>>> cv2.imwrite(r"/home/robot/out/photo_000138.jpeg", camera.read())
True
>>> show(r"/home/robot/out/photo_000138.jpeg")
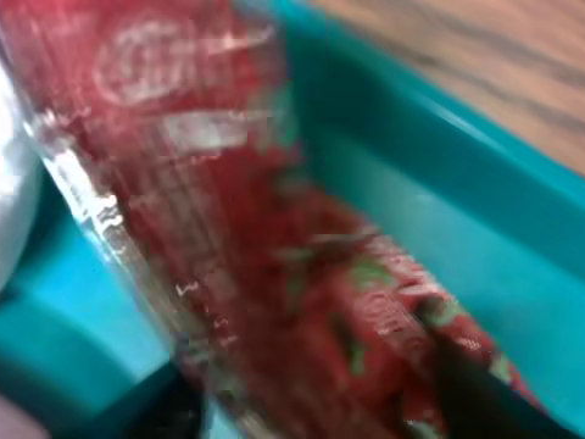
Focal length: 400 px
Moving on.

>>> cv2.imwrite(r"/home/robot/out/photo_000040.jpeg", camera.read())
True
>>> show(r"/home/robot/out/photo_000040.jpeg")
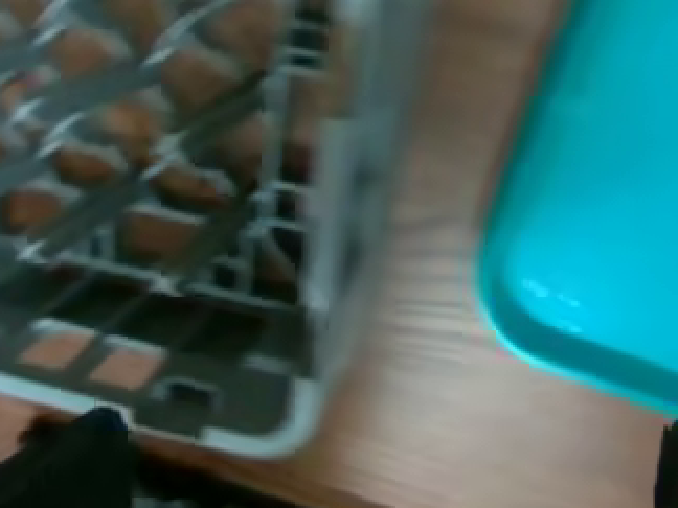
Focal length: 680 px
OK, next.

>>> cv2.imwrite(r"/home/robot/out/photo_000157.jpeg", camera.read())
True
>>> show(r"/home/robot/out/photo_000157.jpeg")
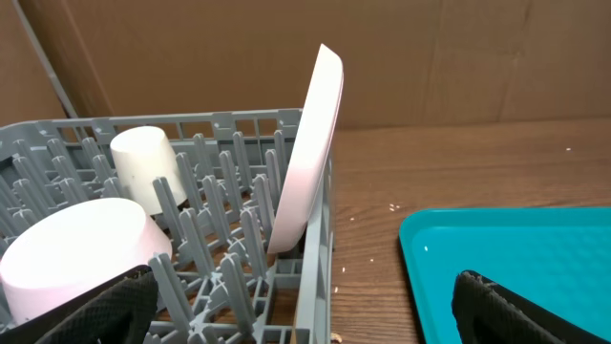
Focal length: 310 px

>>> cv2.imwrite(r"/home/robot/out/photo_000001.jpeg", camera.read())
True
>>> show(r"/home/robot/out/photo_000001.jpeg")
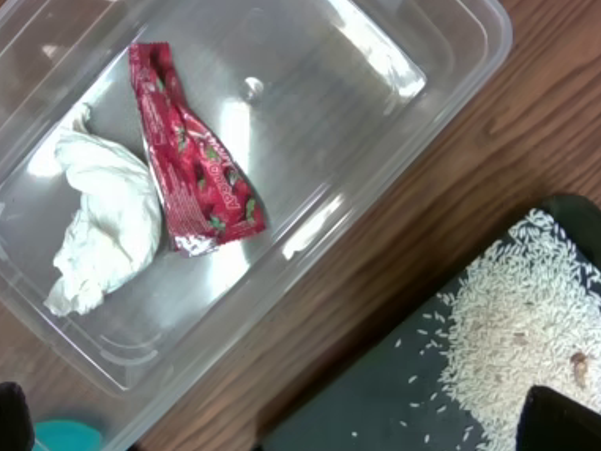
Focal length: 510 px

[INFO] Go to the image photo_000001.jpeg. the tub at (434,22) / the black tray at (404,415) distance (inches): 9.9
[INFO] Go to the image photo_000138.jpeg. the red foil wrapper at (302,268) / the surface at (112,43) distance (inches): 2.1
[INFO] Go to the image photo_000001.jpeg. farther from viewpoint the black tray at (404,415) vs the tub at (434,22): black tray
